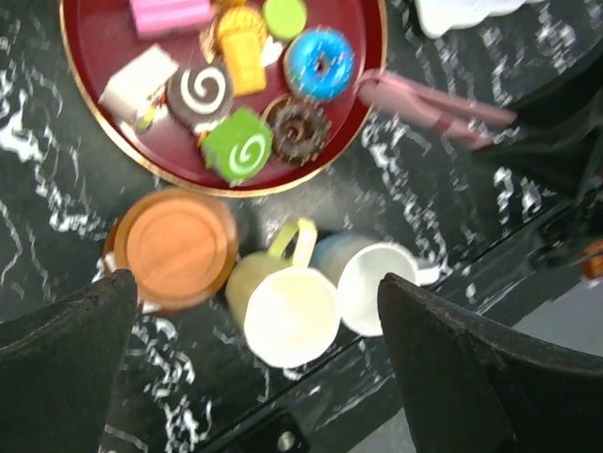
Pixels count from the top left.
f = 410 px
pixel <236, 331> depth value = 16.9 inches.
straight-line distance pixel <551, 230> to pixel <339, 56> = 15.5 inches.
pixel <242, 273> depth value = 14.2 inches.
